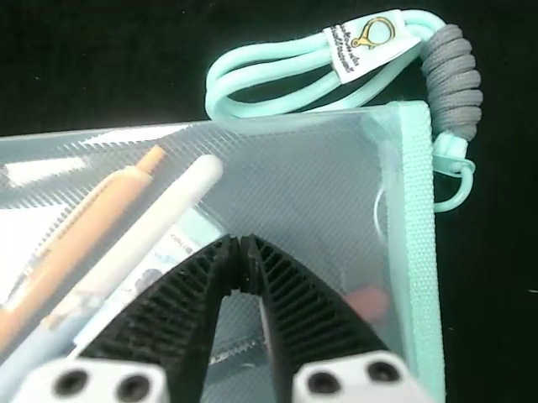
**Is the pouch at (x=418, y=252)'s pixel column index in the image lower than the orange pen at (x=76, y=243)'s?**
no

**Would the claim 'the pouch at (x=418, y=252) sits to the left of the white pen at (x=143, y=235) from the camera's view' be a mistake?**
yes

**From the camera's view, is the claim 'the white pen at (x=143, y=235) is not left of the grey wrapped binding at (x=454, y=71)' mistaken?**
yes

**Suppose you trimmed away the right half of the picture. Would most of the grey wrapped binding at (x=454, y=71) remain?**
no

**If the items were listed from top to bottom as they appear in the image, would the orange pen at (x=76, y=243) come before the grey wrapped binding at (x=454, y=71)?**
no

